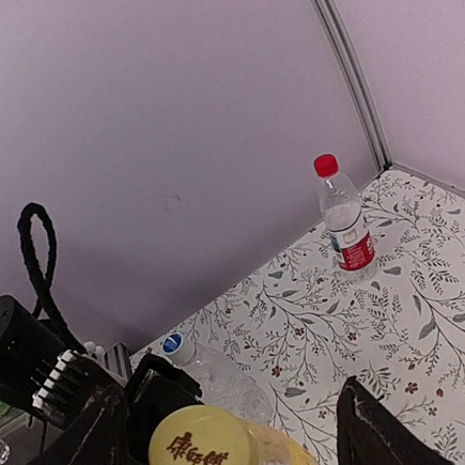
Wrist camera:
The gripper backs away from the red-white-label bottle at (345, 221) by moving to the left.
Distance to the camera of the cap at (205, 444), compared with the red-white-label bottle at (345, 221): closer.
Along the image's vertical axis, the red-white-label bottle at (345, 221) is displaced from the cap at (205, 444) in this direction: up.
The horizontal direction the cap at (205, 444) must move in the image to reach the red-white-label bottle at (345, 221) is right.
